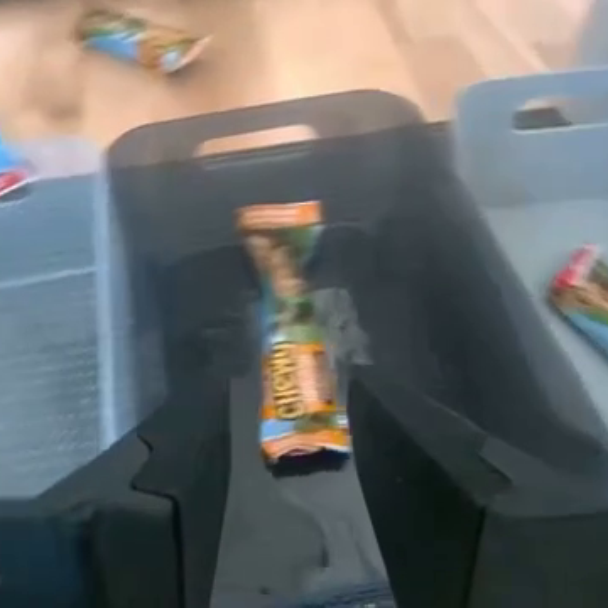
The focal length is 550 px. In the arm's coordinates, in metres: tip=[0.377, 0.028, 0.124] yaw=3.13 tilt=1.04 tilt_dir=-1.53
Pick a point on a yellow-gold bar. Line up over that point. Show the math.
Yellow-gold bar: at (296, 372)
Spot straight below the gripper: (304, 557)
Offset right in the image ≈ 0.000 m
Offset up in the image ≈ 0.067 m
Image right, in the arm's axes = (cos(yaw), sin(yaw)) = (cos(3.13), sin(3.13)) = (-1.000, 0.012)
Image up, in the arm's axes = (-sin(yaw), cos(yaw)) = (-0.012, -1.000)
Move = offset right * image right + offset up * image up = 0.000 * (-1.000, 0.012) + 0.067 * (-0.012, -1.000) = (-0.001, -0.067) m
Goal = tip + move = (0.377, 0.028) + (-0.001, -0.067) = (0.376, -0.039) m
Length of the move = sqrt((-0.001)^2 + (-0.067)^2) = 0.067 m
Lined up before moving (within 0.02 m)? 0.067 >= 0.02, so no
